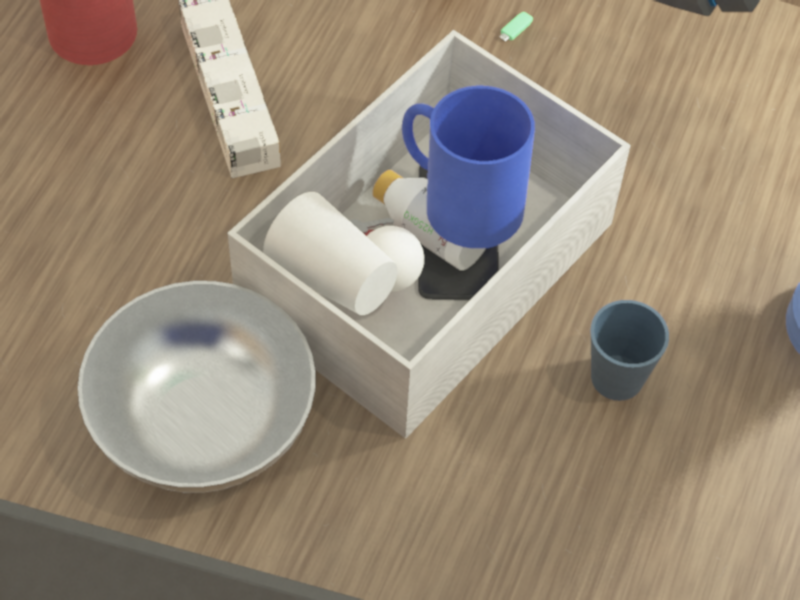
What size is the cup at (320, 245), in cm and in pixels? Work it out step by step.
Real span ~ 11.3 cm
Opposite edges: (278, 214), (387, 295)
Span in the image = sqrt((387 - 278)**2 + (295 - 214)**2) = 136 px
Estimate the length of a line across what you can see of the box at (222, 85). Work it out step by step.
Real span ~ 5.2 cm
Opposite edges: (203, 92), (254, 75)
Span in the image = sqrt((254 - 203)**2 + (92 - 75)**2) = 54 px
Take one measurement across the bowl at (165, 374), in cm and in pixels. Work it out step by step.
Real span ~ 19.1 cm
Opposite edges: (87, 349), (304, 421)
Span in the image = sqrt((304 - 87)**2 + (421 - 349)**2) = 229 px
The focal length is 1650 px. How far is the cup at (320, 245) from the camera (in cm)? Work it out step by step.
Depth = focal length * real span / span in the image = 1650 * 11.3 / 136 = 137.1 cm
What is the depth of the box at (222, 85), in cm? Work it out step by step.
Depth = focal length * real span / span in the image = 1650 * 5.2 / 54 = 158.9 cm
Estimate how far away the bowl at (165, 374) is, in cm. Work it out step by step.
Depth = focal length * real span / span in the image = 1650 * 19.1 / 229 = 137.6 cm
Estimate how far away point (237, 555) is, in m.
1.357
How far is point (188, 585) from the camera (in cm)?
82.7
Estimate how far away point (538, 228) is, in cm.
153.7
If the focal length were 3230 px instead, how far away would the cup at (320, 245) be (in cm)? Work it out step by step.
Depth = focal length * real span / span in the image = 3230 * 11.3 / 136 = 268.4 cm
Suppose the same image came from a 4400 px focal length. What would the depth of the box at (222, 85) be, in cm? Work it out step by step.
Depth = focal length * real span / span in the image = 4400 * 5.2 / 54 = 423.7 cm
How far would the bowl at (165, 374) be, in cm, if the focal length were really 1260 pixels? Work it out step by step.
Depth = focal length * real span / span in the image = 1260 * 19.1 / 229 = 105.1 cm
